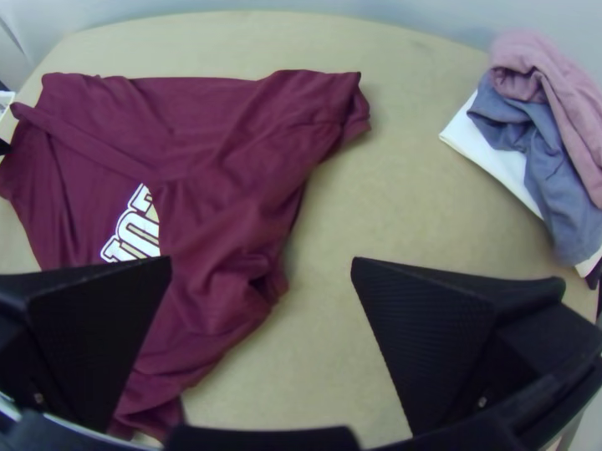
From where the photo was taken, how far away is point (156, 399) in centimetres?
19.1

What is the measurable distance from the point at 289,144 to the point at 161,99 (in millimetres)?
204

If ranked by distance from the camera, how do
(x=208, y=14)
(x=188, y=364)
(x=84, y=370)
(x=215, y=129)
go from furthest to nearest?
(x=208, y=14) > (x=215, y=129) > (x=188, y=364) > (x=84, y=370)

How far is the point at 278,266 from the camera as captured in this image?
23.5cm

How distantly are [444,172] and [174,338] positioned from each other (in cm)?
30.7

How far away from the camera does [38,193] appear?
0.954 feet

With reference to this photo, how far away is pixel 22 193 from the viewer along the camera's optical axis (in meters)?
0.29

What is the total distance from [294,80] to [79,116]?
35.0cm

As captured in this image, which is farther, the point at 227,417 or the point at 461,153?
the point at 461,153

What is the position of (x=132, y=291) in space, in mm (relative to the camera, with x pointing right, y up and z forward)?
(-49, -21, 73)

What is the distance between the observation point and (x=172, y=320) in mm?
231

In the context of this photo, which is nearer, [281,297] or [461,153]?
[281,297]

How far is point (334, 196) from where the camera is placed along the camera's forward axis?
27.1 centimetres

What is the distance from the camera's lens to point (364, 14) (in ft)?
1.28

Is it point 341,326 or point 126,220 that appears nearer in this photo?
point 341,326

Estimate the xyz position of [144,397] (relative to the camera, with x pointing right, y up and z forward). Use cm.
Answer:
(-12.8, -15.7, 19.0)

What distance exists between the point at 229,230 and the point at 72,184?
0.841 ft

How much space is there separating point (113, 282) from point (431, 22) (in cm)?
55.1

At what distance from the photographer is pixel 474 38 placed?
36.4 cm

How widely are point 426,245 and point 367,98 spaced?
18.0cm

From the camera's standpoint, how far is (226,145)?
0.29 metres

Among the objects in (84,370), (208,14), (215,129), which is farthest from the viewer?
(208,14)

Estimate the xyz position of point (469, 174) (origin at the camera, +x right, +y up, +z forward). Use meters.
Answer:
(0.185, 0.049, 0.270)
